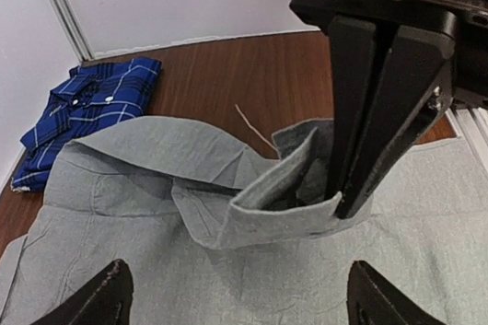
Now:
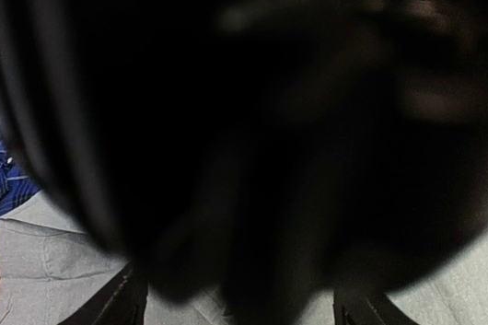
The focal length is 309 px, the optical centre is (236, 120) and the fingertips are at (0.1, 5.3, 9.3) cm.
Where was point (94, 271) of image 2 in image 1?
[139, 213]
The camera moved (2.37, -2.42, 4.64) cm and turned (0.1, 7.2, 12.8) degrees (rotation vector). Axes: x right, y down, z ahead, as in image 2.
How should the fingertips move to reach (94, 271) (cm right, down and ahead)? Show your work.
In image 1: (139, 213)
Lens distortion: too large to triangulate
Depth ≈ 28.3 cm
Right of the camera ≈ -15.3 cm
Down from the camera ≈ 16.3 cm
Offset = (right, down, depth) − fingertips = (-15.3, 16.3, 28.3) − (0.1, 5.3, 9.3) = (-15.4, 11.0, 19.0) cm
Between the fingers? no
